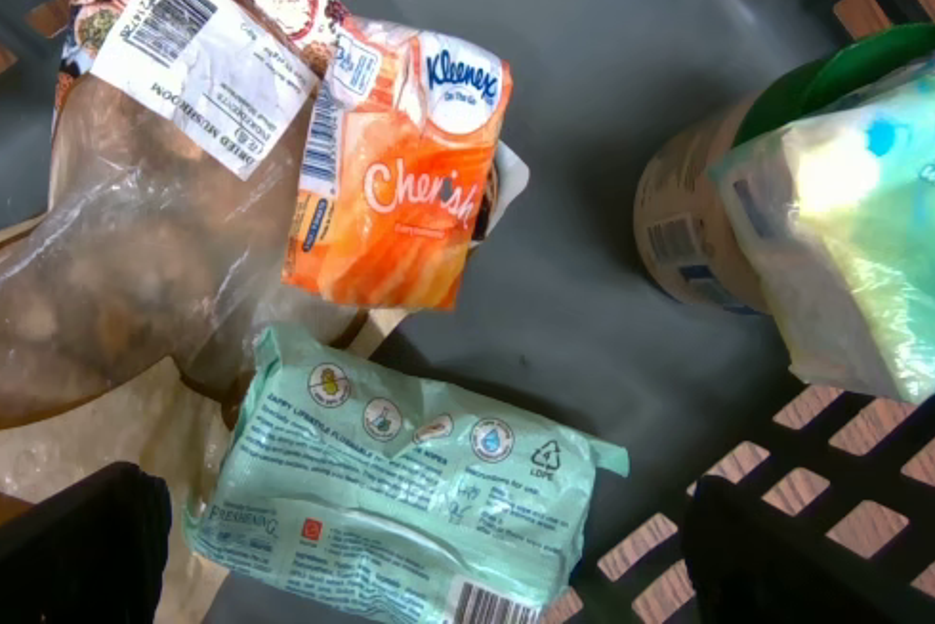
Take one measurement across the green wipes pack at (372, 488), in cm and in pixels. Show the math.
True size ~ 10.6 cm
Edges: (235, 439), (575, 562)
Size in the image = sqrt((575 - 235)**2 + (562 - 439)**2) = 362 px
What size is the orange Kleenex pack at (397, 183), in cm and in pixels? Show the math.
True size ~ 7.2 cm
Edges: (374, 306), (427, 33)
Size in the image = sqrt((427 - 374)**2 + (306 - 33)**2) = 278 px
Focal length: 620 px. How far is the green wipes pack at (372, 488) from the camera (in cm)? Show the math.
Depth = focal length * true size / size in the image = 620 * 10.6 / 362 = 18.2 cm
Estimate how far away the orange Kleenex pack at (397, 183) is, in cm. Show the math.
Depth = focal length * true size / size in the image = 620 * 7.2 / 278 = 16.1 cm
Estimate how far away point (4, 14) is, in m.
0.17
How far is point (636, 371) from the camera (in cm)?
21.5
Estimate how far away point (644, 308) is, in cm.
21.6
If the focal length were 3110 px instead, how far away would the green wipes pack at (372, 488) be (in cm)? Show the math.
Depth = focal length * true size / size in the image = 3110 * 10.6 / 362 = 91.1 cm
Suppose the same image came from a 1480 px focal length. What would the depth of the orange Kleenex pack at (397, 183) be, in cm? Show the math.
Depth = focal length * true size / size in the image = 1480 * 7.2 / 278 = 38.3 cm
